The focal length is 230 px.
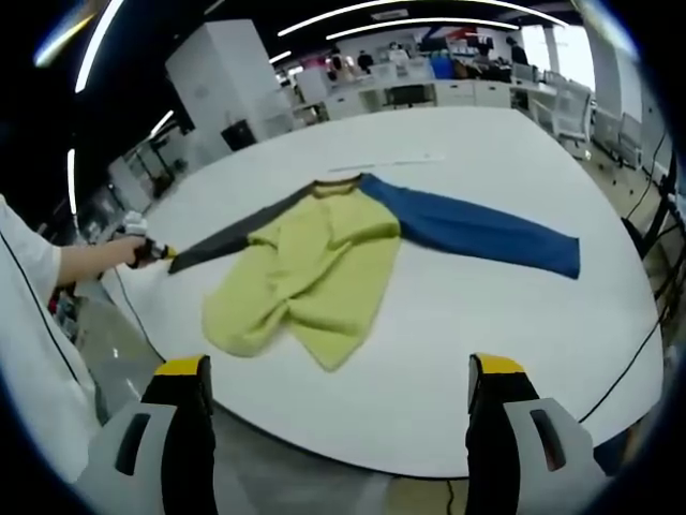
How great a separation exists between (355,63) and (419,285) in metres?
6.579

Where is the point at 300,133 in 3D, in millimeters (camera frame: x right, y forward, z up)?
(-196, 1027, 637)

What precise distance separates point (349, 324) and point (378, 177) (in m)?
0.353

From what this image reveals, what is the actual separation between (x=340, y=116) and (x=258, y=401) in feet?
8.357

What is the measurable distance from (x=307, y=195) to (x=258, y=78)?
3102 millimetres

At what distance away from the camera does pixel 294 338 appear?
28.1cm

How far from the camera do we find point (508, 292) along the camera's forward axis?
0.223 meters

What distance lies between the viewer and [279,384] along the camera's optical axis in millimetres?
240

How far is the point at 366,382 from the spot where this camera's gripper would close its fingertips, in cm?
11.9

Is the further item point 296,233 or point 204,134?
point 204,134

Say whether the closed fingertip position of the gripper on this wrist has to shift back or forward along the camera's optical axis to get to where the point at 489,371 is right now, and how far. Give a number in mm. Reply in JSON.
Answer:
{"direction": "back", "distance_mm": 54}

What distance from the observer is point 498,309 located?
0.215 m

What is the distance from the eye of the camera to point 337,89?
2172mm

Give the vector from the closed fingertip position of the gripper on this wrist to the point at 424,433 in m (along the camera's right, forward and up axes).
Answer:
(0.071, 0.031, -0.114)

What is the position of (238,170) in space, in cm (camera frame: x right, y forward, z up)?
(-47.6, 94.5, 41.7)

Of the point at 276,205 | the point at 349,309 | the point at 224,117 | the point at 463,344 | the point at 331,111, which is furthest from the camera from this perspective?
the point at 224,117

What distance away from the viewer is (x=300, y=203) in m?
0.498

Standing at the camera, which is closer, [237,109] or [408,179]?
[408,179]

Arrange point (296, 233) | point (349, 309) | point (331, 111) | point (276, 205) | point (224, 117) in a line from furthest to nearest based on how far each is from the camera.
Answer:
point (224, 117), point (331, 111), point (276, 205), point (296, 233), point (349, 309)

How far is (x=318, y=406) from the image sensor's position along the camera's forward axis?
211 mm

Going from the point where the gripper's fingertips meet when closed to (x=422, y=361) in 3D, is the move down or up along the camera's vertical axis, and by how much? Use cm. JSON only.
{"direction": "down", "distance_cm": 5.4}

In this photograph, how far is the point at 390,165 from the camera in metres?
0.511

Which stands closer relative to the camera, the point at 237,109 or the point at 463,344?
the point at 463,344

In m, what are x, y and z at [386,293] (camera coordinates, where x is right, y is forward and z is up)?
(0.061, 0.284, -0.045)

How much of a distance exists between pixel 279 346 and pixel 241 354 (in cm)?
6.4

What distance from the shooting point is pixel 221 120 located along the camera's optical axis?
237.7cm

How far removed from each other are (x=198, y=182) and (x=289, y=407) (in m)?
1.387
